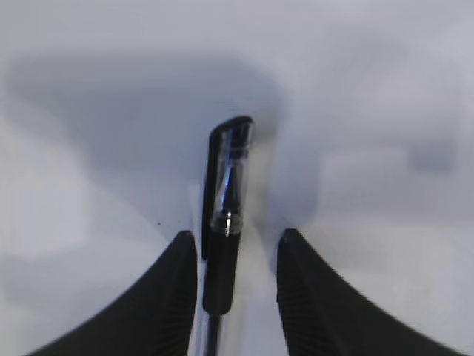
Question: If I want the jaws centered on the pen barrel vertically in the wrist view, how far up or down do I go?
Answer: 0.2 cm down

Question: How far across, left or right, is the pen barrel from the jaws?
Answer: 0.4 cm to the left

